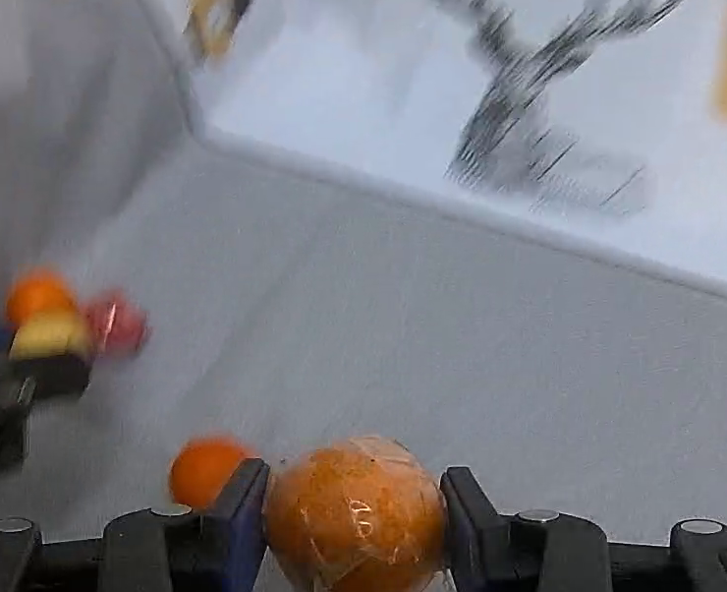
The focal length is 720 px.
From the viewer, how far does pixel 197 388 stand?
0.326 meters

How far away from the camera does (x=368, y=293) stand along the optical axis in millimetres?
368

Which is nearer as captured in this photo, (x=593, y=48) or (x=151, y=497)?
(x=151, y=497)

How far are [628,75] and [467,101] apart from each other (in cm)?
10.6

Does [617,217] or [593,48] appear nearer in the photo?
[617,217]

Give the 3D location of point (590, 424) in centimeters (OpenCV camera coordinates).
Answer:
(9.9, 5.5, 30.8)

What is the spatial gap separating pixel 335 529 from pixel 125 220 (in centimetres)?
33.1

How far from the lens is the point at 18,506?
27.8 centimetres

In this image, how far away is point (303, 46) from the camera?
1.667ft

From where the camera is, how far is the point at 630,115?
16.86 inches

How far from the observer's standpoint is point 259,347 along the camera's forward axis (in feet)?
1.129

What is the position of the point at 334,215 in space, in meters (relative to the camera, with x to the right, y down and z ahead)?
(-0.016, -0.045, 0.411)

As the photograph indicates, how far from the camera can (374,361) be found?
336 mm

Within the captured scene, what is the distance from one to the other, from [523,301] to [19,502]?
0.831 ft

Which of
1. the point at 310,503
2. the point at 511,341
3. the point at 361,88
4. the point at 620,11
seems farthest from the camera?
the point at 361,88

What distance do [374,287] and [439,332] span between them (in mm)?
44

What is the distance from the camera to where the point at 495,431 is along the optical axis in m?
0.307

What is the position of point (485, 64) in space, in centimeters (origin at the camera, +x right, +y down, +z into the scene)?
(8.0, -15.2, 46.6)

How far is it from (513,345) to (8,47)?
0.283 meters

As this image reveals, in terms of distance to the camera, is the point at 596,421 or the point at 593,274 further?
the point at 593,274

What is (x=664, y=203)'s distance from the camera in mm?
405

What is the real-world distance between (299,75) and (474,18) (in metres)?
0.126

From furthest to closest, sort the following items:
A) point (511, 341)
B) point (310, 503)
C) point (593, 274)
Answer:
point (593, 274), point (511, 341), point (310, 503)
